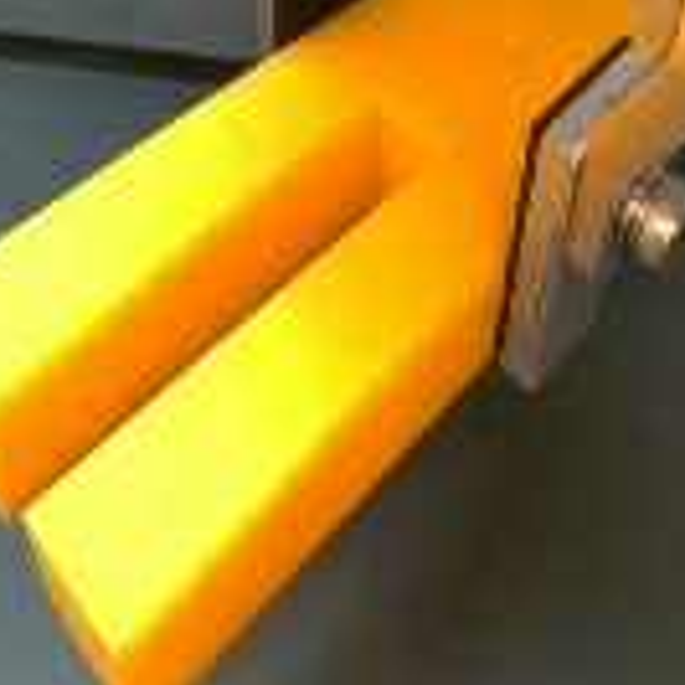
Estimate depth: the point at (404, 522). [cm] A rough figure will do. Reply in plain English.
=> From the lens, the point at (404, 522) is about 18 centimeters away.
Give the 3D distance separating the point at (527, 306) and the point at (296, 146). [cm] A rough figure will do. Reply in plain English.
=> The point at (527, 306) and the point at (296, 146) sit about 4 centimeters from each other.
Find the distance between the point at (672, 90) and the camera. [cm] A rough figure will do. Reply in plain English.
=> From the lens, the point at (672, 90) is about 10 centimeters away.
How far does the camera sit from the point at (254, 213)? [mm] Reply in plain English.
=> Relative to the camera, the point at (254, 213) sits at a depth of 121 millimeters.
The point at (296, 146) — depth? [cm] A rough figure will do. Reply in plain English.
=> Along the camera's viewing axis, the point at (296, 146) is 13 centimeters out.
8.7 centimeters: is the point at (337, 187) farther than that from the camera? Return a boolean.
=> True
